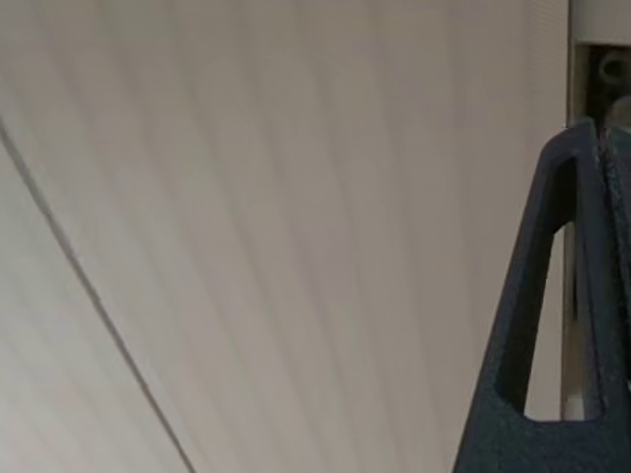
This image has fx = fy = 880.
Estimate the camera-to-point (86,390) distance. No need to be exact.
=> Depth: 96 centimeters.
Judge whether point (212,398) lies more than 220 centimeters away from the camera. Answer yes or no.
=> No
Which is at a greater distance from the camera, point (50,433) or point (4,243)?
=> Point (50,433) sits farther back.
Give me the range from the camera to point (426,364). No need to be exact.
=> Roughly 77 centimeters.
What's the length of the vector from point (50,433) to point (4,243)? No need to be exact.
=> Around 32 centimeters, point to point.
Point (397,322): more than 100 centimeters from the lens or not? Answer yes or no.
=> No
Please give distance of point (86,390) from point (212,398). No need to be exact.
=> It comes to 13 centimeters.
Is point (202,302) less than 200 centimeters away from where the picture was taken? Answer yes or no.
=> Yes
